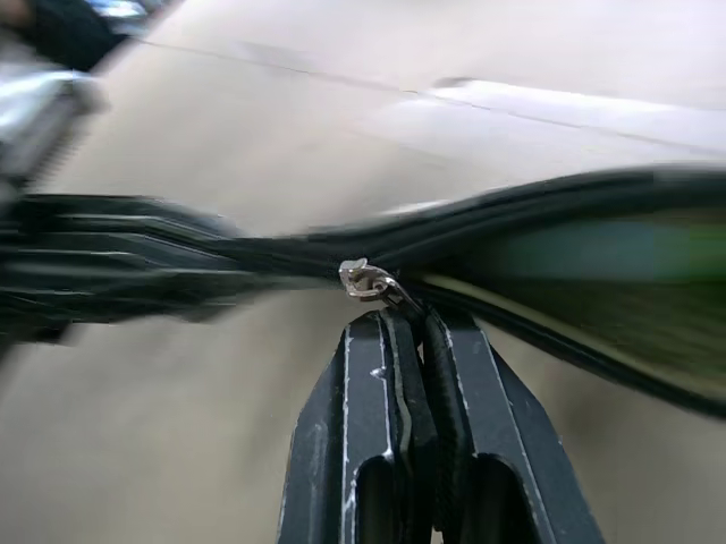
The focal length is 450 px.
The camera is separated from the point at (499, 400) by 2.5 in.
Measured from the camera, the point at (438, 396) is 2.6 in away.
The point at (589, 121) appears at a camera distance of 7.3 in.
The point at (602, 110) appears at a camera distance of 7.3 in.
The point at (438, 396) lies at a distance from the point at (446, 499) of about 0.6 in.
